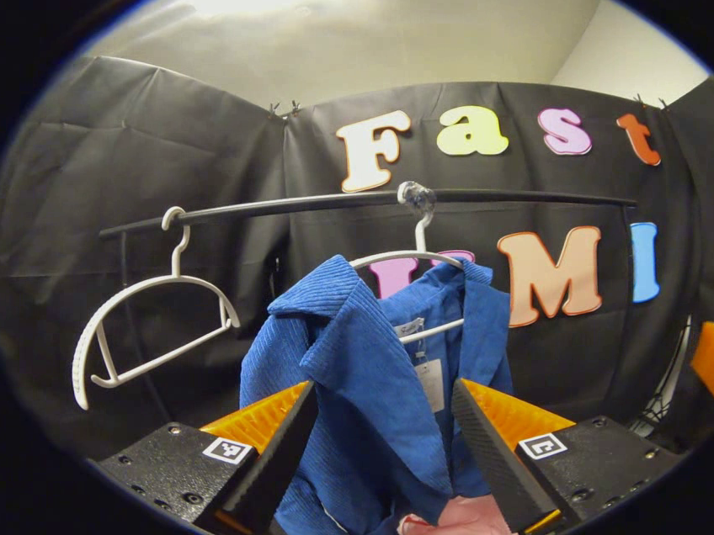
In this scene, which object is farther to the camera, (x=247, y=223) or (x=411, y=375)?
(x=247, y=223)

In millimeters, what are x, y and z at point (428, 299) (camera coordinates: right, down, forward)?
(84, 44, 306)

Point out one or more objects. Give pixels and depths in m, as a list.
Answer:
- blue shirt [359, 377]: 0.172 m

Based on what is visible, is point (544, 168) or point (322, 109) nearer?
point (544, 168)

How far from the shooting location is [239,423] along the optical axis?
0.293ft

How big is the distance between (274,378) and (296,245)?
2.514ft

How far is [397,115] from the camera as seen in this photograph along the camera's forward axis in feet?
2.586

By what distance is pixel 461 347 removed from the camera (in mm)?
287

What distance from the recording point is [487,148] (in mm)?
686

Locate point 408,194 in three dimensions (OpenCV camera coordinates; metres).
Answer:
(0.053, -0.087, 0.267)

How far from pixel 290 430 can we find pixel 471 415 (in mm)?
83

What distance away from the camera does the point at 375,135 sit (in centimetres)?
81.4

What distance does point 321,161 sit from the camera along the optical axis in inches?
34.37

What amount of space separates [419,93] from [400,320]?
3.123 ft

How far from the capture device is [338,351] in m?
0.162

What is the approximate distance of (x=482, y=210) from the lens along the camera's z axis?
0.667m

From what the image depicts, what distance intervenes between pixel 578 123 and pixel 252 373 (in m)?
1.143

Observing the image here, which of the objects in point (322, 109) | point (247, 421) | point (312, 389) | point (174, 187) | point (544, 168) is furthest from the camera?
point (322, 109)
